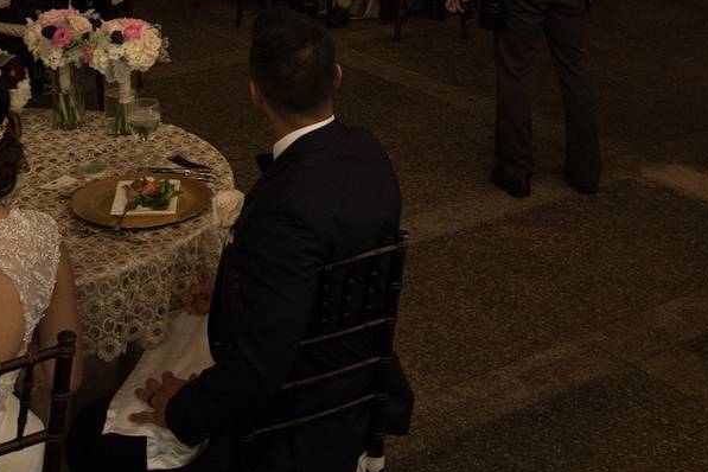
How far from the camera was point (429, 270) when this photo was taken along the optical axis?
4496 millimetres

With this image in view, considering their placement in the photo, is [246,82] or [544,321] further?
[246,82]

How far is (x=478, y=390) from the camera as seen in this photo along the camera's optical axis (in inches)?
148

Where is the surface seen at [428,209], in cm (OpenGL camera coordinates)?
(30, 11, -505)

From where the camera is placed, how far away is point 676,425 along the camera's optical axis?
3638mm

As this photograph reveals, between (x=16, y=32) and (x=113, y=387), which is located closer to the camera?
(x=113, y=387)

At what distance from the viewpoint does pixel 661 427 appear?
143 inches

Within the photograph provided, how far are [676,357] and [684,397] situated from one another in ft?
0.81

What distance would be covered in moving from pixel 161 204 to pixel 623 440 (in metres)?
1.50

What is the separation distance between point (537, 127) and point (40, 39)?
3127 millimetres

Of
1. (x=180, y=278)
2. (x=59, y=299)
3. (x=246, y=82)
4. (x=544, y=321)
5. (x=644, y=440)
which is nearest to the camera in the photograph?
(x=59, y=299)

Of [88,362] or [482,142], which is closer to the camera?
[88,362]

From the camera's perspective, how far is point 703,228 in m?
4.96

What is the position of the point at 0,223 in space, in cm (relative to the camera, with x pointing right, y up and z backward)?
(-62, 2, -220)

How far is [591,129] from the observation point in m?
5.13

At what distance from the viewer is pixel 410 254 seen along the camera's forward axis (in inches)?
182

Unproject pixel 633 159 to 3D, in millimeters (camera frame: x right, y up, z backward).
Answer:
(1232, 338, -5645)

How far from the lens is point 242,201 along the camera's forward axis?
289 cm

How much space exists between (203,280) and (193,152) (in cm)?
54

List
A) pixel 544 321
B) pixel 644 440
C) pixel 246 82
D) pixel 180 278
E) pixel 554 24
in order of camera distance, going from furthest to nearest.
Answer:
pixel 246 82, pixel 554 24, pixel 544 321, pixel 644 440, pixel 180 278

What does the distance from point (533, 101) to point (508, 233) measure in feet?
5.48

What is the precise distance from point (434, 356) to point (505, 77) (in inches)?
61.2

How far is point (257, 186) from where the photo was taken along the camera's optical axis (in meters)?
2.44
